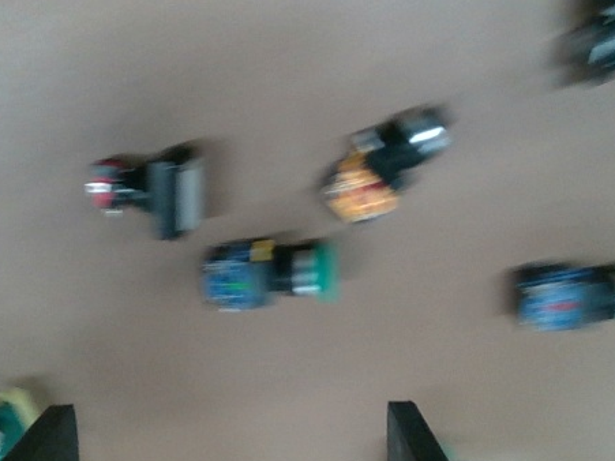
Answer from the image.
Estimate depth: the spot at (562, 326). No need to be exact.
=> ~0.34 m.
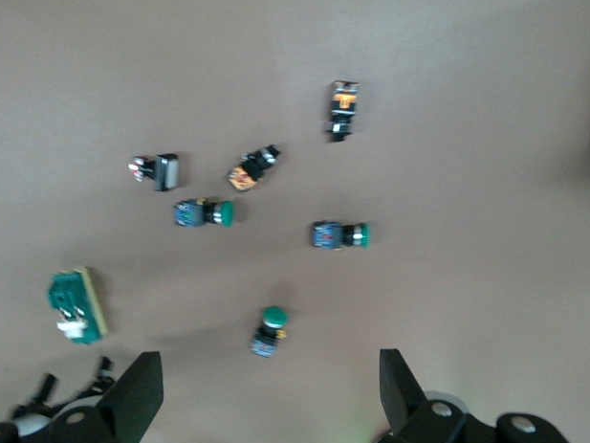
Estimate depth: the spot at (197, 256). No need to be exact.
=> ~0.57 m.
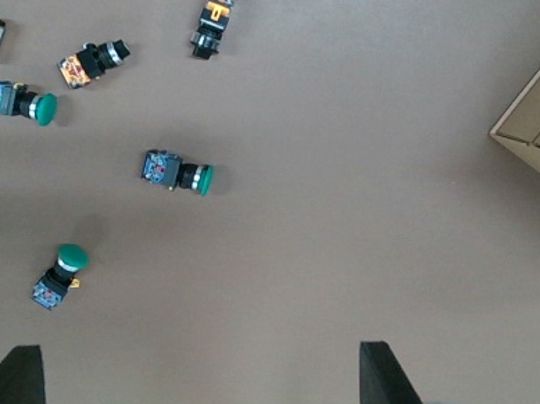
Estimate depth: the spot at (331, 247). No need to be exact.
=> ~0.67 m.
